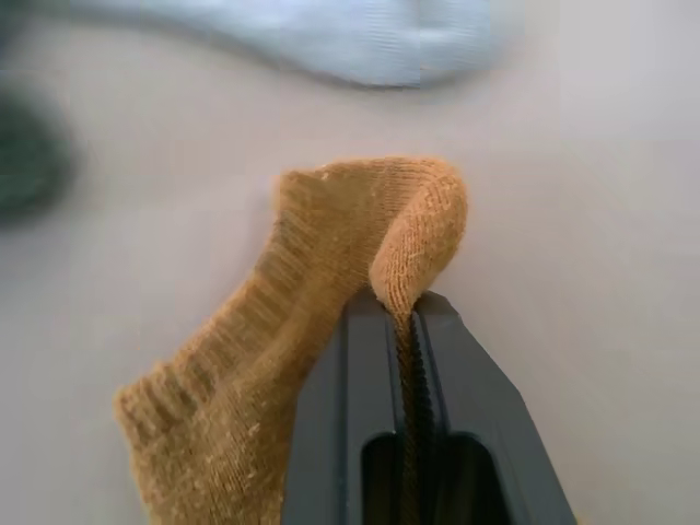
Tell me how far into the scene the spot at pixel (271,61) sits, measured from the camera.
Around 13.6 cm
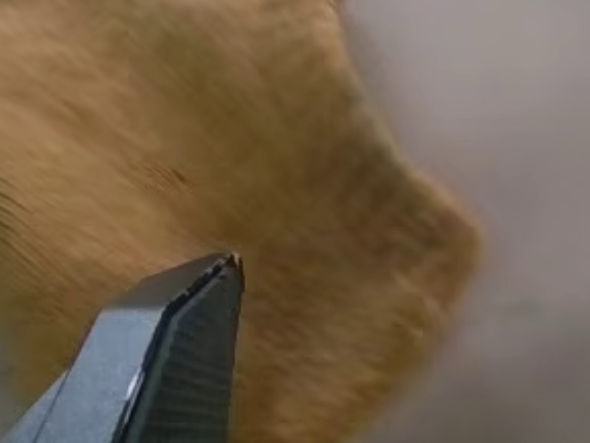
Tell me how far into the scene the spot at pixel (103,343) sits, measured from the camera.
Around 7.7 cm
